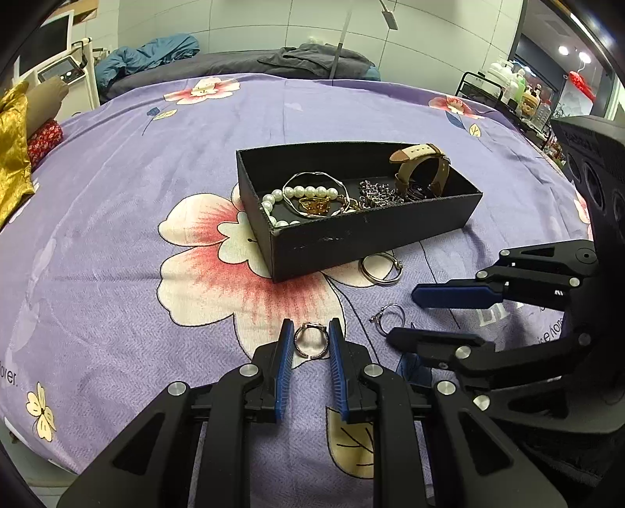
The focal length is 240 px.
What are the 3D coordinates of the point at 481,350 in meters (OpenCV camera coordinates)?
(0.075, 0.039, 0.082)

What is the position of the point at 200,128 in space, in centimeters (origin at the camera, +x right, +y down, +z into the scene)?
(-15.5, -18.7, 26.7)

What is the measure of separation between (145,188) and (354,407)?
0.788 ft

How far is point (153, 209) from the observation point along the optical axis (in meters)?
0.166

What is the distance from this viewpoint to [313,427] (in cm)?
9.6

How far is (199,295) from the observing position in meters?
0.129

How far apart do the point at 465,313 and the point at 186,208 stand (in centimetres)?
22.9

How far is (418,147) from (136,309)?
25.1cm

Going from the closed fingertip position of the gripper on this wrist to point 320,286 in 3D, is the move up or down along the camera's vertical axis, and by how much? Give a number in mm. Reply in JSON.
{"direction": "up", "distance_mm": 21}

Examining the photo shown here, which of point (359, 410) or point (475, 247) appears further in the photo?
point (475, 247)

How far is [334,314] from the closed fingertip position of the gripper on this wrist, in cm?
1.6

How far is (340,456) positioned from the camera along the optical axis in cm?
8.8

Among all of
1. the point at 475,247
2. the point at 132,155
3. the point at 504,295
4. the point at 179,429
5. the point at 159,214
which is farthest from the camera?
the point at 132,155

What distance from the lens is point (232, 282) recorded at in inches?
5.41

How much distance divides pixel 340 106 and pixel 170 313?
16.85 inches

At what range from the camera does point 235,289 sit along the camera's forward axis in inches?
5.32

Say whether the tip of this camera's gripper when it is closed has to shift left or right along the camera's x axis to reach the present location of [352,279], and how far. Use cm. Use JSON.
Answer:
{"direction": "right", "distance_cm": 2.7}

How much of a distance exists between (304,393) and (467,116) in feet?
2.151

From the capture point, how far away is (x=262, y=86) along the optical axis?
40.8cm

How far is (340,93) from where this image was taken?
421mm

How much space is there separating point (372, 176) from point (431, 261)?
0.110 m

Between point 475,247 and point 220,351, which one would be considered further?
point 475,247

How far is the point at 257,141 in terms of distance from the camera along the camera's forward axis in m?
0.255

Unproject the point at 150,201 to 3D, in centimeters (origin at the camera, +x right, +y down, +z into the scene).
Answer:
(-14.3, -5.5, 17.1)

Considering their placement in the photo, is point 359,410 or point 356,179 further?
point 356,179

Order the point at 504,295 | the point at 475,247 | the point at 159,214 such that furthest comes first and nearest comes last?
the point at 475,247 > the point at 159,214 > the point at 504,295

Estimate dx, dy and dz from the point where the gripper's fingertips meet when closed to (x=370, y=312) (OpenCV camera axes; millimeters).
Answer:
(36, -5, 11)
